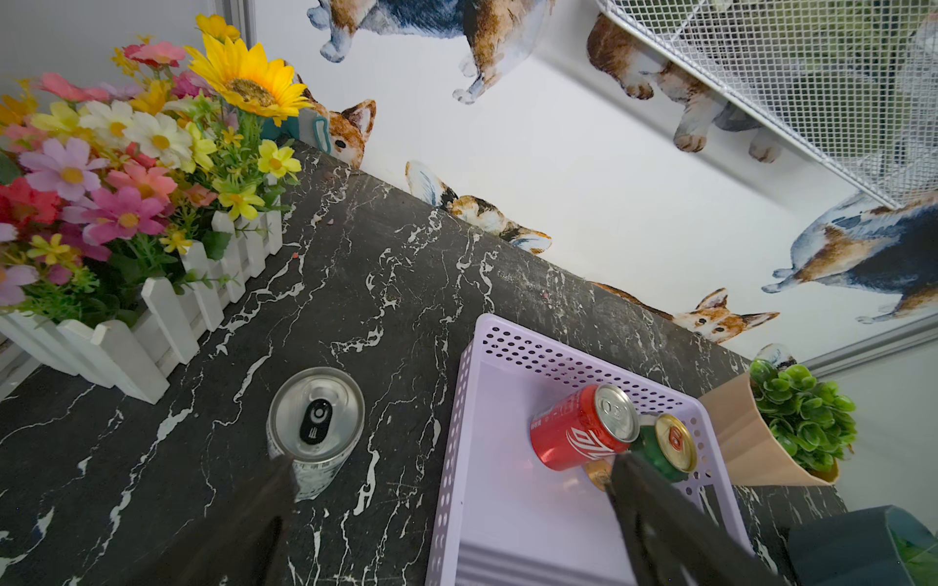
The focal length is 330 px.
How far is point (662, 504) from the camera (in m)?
0.076
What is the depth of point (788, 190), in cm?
47.8
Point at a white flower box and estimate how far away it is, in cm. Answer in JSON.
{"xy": [122, 357], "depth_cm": 22.5}
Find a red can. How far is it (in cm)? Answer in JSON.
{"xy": [587, 428], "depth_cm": 32.7}
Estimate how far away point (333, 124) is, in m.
0.532
